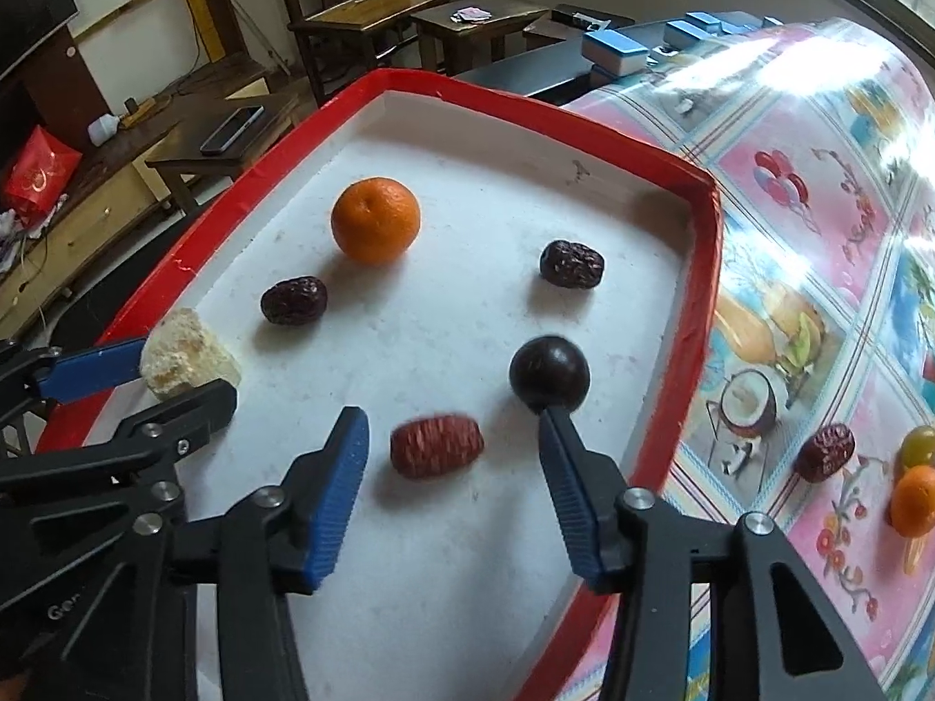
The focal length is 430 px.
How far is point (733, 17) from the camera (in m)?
0.375
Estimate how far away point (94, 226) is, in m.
1.132
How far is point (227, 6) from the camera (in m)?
1.206
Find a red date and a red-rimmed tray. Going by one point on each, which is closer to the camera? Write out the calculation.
Red date: at (435, 446), depth ≈ 12.5 cm
Red-rimmed tray: at (697, 298), depth ≈ 14.9 cm
Comparison: 12.5 < 14.9
Answer: red date
